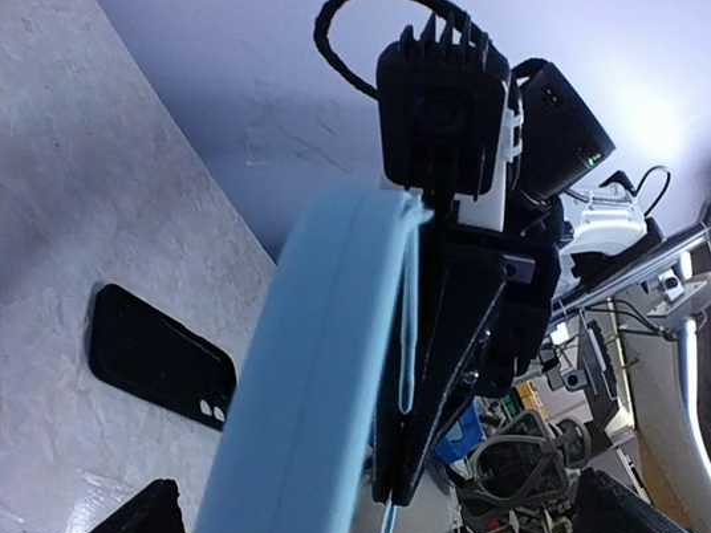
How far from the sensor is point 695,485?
3.79 metres

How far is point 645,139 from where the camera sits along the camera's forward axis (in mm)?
650

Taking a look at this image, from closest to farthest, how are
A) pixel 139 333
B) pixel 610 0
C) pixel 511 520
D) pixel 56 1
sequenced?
pixel 139 333 < pixel 56 1 < pixel 610 0 < pixel 511 520

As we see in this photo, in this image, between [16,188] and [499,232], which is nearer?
[499,232]

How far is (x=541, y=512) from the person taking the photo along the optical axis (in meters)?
2.95

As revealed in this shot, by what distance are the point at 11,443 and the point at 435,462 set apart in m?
0.85

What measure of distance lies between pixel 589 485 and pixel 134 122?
0.51 metres

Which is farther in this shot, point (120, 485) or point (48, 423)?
point (120, 485)

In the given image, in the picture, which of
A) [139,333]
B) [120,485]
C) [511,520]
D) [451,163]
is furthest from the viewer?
[511,520]

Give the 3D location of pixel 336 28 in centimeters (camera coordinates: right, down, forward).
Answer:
(-2.7, -31.4, 56.6)

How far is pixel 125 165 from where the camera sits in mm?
405

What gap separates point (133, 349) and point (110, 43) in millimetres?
384

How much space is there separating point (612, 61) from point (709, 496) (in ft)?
17.13

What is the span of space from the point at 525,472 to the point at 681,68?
2.02m

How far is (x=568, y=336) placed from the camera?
32.37 inches

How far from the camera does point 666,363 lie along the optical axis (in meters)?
4.22

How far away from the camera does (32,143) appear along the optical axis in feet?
0.95

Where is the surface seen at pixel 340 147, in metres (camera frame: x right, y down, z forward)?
(-0.022, -0.168, 0.652)

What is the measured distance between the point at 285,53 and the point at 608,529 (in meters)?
0.63

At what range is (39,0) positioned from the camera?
34.5 cm

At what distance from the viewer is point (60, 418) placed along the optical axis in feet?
0.73

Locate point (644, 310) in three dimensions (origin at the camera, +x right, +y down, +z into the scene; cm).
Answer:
(55.2, 8.3, 78.0)
